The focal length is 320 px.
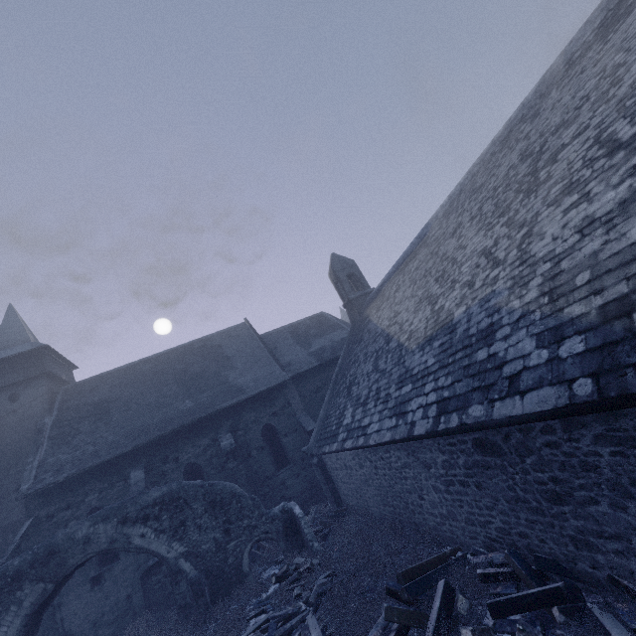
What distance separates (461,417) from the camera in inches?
223

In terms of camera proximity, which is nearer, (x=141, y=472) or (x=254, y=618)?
(x=254, y=618)

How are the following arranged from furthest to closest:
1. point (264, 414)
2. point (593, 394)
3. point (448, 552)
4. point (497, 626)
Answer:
point (264, 414) → point (448, 552) → point (497, 626) → point (593, 394)

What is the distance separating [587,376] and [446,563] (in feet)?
17.2

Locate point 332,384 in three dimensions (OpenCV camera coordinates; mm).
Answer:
(815, 3737, 17984)

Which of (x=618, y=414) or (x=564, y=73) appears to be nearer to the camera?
(x=618, y=414)

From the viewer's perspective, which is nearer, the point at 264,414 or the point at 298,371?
the point at 264,414

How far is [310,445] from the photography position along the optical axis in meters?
16.5

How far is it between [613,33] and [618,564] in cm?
942

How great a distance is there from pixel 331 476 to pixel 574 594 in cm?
1150

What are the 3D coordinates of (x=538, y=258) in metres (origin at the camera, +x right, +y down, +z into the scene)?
(3.76, -1.01, 5.43)

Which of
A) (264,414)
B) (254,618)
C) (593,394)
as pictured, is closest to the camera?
(593,394)

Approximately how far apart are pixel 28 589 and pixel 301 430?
39.0 feet

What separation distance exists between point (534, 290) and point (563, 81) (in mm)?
6061

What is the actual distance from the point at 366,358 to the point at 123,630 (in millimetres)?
15351

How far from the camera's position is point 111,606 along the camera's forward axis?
44.6ft

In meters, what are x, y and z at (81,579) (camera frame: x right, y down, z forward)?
(-10.20, 11.32, 13.74)

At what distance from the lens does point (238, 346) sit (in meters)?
22.4

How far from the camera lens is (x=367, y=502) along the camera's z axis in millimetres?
11906

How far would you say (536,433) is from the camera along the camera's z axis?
4.53m

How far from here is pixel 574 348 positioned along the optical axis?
4.04 m

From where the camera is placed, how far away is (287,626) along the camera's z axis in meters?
7.68

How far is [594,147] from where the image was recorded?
5293 mm
